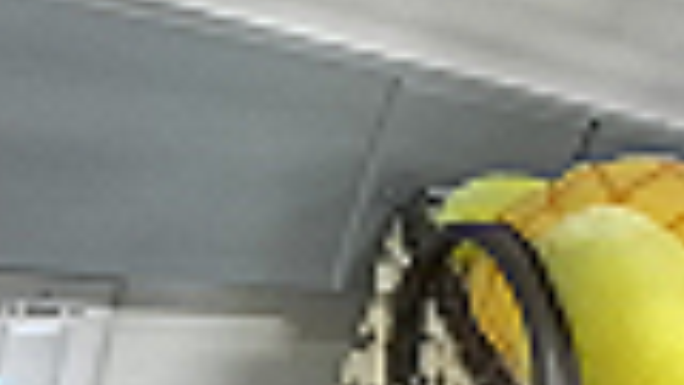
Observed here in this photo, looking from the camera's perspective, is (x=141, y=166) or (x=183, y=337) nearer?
(x=141, y=166)

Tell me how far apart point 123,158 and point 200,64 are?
5.4 cm

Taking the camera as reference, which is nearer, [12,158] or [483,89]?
[12,158]

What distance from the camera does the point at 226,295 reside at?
0.445 metres

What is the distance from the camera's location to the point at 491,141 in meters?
0.418

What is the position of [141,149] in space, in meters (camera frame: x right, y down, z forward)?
(-0.089, -0.018, 0.346)

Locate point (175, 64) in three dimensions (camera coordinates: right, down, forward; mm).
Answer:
(-71, -55, 338)

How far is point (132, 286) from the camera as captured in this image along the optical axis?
1.378 ft

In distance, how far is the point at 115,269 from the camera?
363mm

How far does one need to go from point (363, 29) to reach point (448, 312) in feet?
0.580

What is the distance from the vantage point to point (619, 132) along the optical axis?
1.481 ft

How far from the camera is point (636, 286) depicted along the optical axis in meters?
0.223

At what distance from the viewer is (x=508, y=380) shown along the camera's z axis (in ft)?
0.857

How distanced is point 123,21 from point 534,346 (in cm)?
21.3

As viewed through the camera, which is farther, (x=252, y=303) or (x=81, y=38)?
(x=252, y=303)

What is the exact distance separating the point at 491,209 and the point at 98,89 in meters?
0.174

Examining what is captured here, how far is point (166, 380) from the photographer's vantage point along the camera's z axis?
0.451m

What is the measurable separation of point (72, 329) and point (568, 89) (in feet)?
1.070

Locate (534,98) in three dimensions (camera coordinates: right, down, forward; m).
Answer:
(0.112, -0.054, 0.447)

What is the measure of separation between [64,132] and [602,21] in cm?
31.9

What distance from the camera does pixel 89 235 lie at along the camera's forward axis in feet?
1.155
